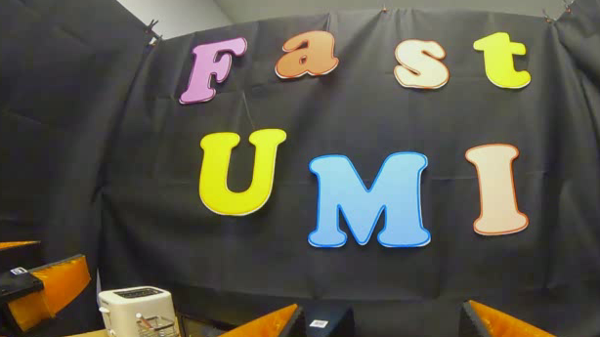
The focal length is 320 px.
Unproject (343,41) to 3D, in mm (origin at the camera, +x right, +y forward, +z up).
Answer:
(136, 1067, 529)

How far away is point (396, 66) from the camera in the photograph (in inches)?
37.81

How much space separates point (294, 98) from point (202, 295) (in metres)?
0.766

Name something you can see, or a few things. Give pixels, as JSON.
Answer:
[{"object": "small wire basket", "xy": [160, 334]}]

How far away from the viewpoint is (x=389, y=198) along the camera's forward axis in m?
0.808

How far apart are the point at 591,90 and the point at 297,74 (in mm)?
993

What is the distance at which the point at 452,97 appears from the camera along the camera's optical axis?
860 mm

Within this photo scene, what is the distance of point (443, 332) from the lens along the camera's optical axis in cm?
63.3

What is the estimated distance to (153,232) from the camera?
0.994m

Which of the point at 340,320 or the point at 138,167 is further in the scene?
the point at 138,167

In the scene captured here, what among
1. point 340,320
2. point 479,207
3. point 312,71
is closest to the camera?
point 340,320

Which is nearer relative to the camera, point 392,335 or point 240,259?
point 392,335

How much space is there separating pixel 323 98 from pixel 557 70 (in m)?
0.824

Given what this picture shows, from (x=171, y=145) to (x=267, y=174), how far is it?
0.428 meters

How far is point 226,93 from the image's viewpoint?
1.122 metres

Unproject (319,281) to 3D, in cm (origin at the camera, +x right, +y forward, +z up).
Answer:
(3.9, 79.2, -34.1)

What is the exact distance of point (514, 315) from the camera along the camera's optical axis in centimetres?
57.8

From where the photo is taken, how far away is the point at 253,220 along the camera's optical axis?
2.988ft
